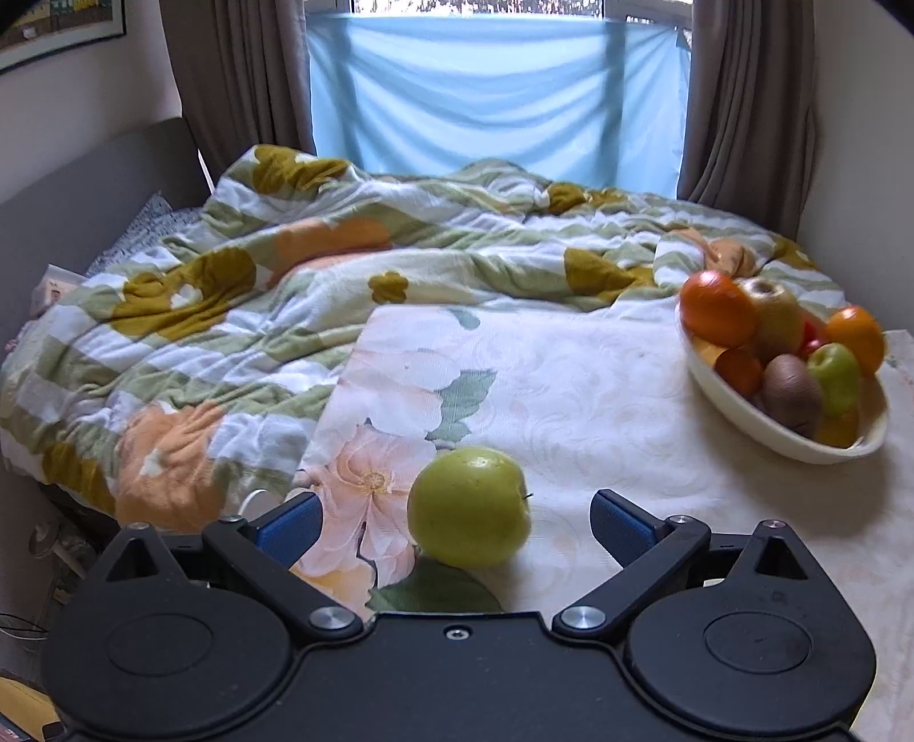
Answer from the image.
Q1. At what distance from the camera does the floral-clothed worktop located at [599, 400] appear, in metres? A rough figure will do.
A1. I'd estimate 0.26 metres.

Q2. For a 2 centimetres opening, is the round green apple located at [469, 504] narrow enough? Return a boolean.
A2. false

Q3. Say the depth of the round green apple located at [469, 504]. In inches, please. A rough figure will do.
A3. Close to 6 inches.

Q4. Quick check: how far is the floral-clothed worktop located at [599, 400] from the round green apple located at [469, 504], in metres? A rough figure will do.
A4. About 0.14 metres apart.

